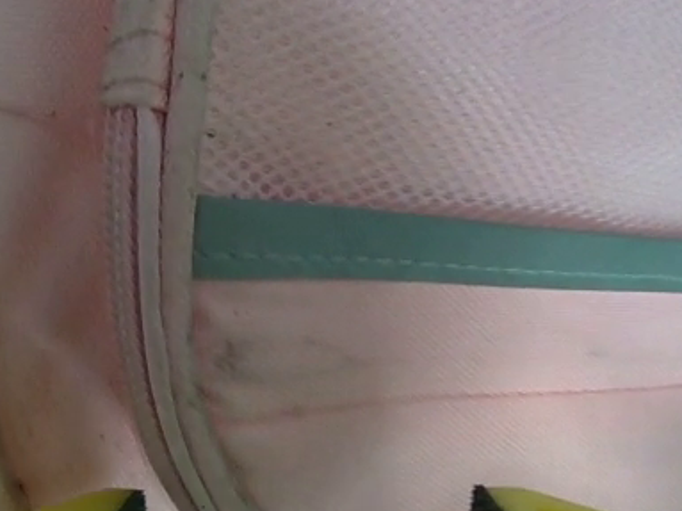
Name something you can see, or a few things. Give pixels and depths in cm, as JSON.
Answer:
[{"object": "piping", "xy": [155, 371], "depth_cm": 8.7}]

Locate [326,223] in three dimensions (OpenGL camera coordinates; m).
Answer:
(-0.002, 0.004, -0.093)

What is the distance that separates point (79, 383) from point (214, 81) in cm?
4.3

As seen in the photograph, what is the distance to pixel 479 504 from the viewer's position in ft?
0.29

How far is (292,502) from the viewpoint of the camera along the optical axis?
4.02 inches

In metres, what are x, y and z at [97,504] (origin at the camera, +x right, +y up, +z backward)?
(-0.029, -0.030, -0.082)

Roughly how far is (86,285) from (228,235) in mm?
19

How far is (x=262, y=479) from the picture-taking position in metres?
0.10

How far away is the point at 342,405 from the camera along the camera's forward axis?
0.10 meters

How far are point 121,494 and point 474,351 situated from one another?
0.06 m

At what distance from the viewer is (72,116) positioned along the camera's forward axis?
8.3 centimetres

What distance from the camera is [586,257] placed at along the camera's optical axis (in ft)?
0.39

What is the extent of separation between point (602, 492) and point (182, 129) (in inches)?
4.08

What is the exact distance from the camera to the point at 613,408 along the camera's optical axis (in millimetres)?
131

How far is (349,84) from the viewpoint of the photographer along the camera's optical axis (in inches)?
3.52
